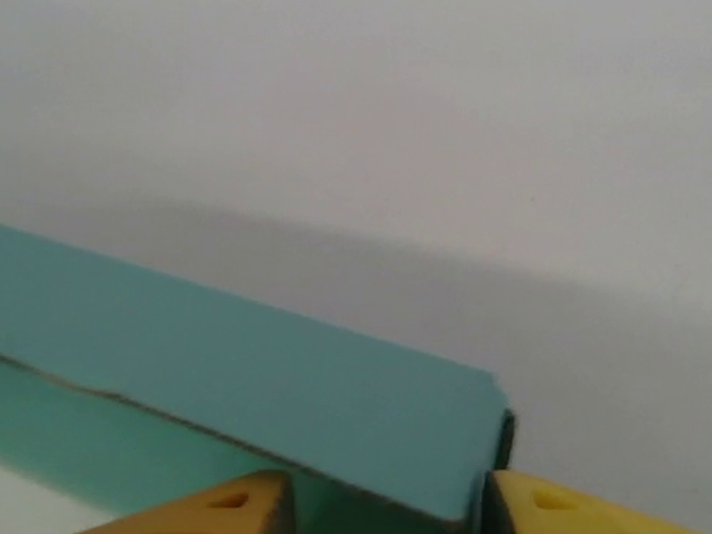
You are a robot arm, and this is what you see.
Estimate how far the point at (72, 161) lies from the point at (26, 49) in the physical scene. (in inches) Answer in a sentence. Taking depth into account, the point at (26, 49) and the point at (72, 161) are 4.3 inches apart.
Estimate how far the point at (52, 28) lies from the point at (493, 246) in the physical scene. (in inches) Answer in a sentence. Taking depth into account, the point at (493, 246) and the point at (52, 28) are 12.1 inches apart.
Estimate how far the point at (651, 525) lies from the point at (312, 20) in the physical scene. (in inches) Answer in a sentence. Taking depth into account, the point at (312, 20) and the point at (651, 525) are 12.2 inches apart.
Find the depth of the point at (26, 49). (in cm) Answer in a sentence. In camera coordinates, the point at (26, 49) has a depth of 36.9 centimeters.
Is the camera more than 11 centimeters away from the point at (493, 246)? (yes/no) yes
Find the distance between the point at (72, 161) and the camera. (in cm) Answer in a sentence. The estimated depth of the point at (72, 161) from the camera is 31.3 centimeters.
